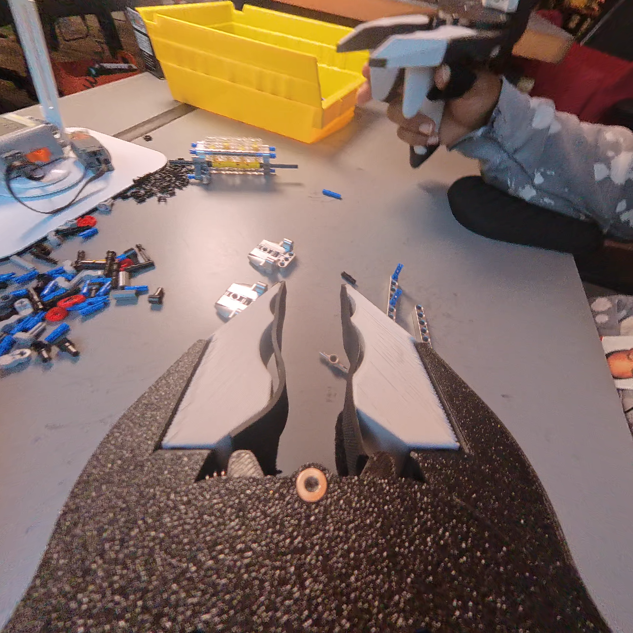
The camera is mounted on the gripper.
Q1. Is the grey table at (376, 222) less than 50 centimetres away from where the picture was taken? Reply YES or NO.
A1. YES.

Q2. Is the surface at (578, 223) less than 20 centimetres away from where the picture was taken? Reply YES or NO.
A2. NO.

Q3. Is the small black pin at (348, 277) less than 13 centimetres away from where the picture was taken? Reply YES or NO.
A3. NO.

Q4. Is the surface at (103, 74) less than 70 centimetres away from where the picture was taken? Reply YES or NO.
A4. NO.

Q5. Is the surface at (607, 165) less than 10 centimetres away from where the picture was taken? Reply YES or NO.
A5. NO.

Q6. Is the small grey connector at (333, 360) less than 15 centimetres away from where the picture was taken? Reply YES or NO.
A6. NO.

